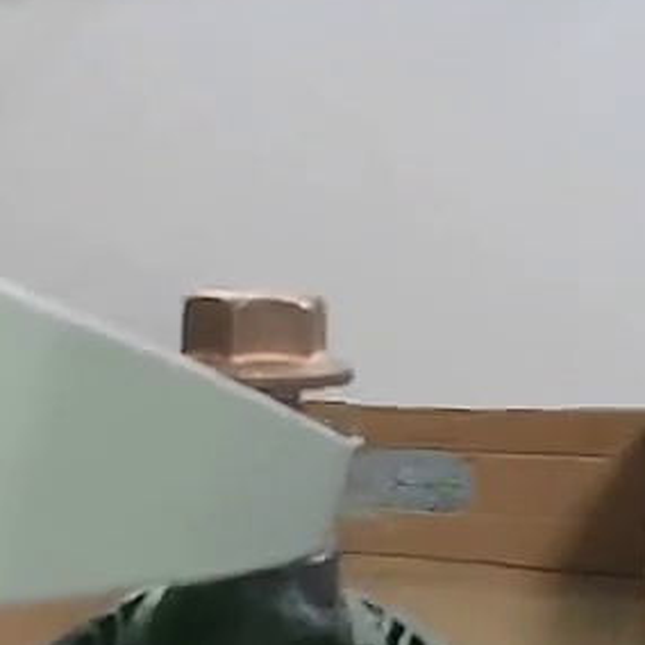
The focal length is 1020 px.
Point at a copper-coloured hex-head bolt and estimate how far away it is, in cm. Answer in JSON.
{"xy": [262, 341], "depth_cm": 10.6}
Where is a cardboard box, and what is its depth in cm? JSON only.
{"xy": [550, 580], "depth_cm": 37.9}
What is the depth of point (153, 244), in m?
0.518
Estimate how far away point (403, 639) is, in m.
0.114
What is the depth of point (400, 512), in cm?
39.3
